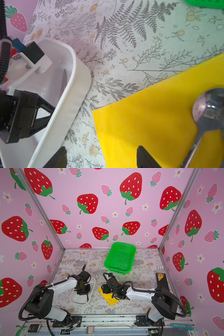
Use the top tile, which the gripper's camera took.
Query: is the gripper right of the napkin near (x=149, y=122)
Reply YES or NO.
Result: NO
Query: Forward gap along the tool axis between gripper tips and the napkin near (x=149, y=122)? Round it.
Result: 6 centimeters
